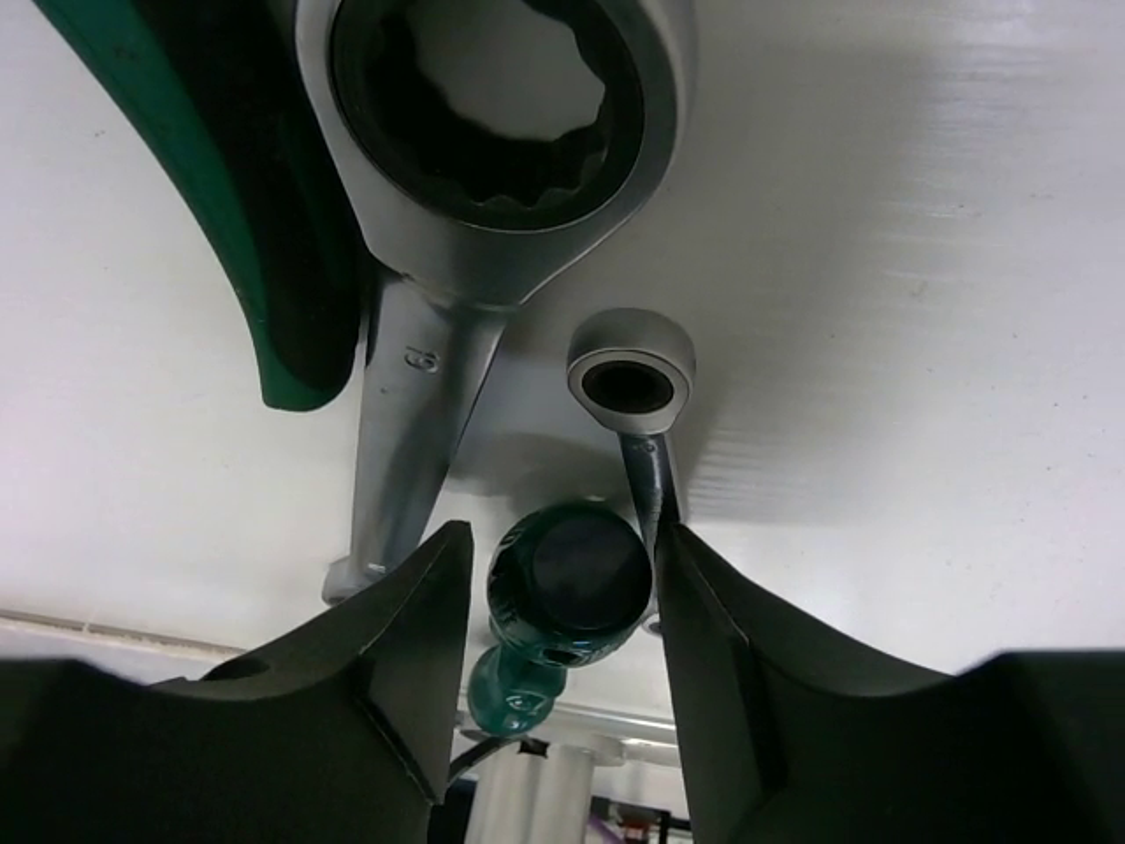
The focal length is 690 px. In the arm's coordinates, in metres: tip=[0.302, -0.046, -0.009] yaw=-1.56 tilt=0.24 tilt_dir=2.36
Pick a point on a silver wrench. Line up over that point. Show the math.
Silver wrench: pixel (475, 159)
Going straight down, the gripper lands at: (562, 531)
Gap right in the image ≈ -0.008 m
Gap up in the image ≈ 0.092 m
Image right, in the arm's axes = (cos(yaw), sin(yaw)) = (cos(-1.56), sin(-1.56)) = (0.011, -1.000)
Image up, in the arm's axes = (-sin(yaw), cos(yaw)) = (1.000, 0.011)
Move = gap right × image right + gap up × image up = -0.008 × (0.011, -1.000) + 0.092 × (1.000, 0.011) = (0.092, 0.009) m
Target = tip + move = (0.302, -0.046) + (0.092, 0.009) = (0.394, -0.037) m
Length of the move = √(0.092² + 0.009²) = 0.092 m
Lined up before moving (within 0.02 m)? 0.092 ≥ 0.02, so no
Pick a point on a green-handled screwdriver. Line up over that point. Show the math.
Green-handled screwdriver: pixel (572, 589)
Going straight down, the gripper lands at: (562, 531)
Gap right in the image ≈ 0.005 m
Gap up in the image ≈ 0.013 m, after correcting for the viewing angle (in raw pixels, the point is below the landing spot)
Image right, in the arm's axes = (cos(yaw), sin(yaw)) = (cos(-1.56), sin(-1.56)) = (0.011, -1.000)
Image up, in the arm's axes = (-sin(yaw), cos(yaw)) = (1.000, 0.011)
Move = gap right × image right + gap up × image up = 0.005 × (0.011, -1.000) + 0.013 × (1.000, 0.011) = (0.013, -0.005) m
Target = tip + move = (0.302, -0.046) + (0.013, -0.005) = (0.315, -0.051) m
Length of the move = √(0.013² + (-0.005)²) = 0.014 m
Lined up before moving (within 0.02 m)? 0.014 < 0.02, so yes
